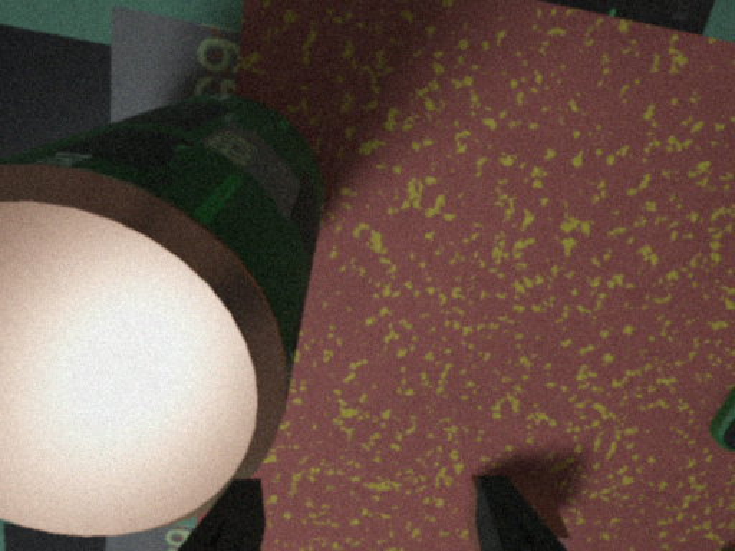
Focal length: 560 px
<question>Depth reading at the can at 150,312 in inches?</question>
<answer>3.1</answer>
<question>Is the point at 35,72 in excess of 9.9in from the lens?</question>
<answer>no</answer>
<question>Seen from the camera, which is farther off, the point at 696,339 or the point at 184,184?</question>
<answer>point at 696,339</answer>
